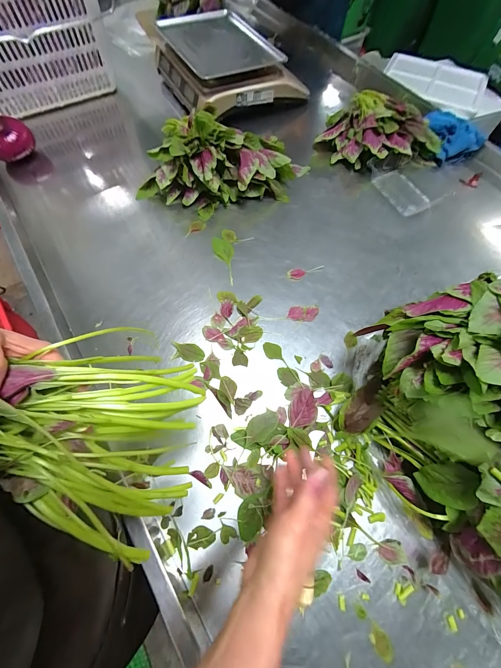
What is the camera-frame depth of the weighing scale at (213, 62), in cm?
78.1
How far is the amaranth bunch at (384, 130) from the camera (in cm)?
72.7
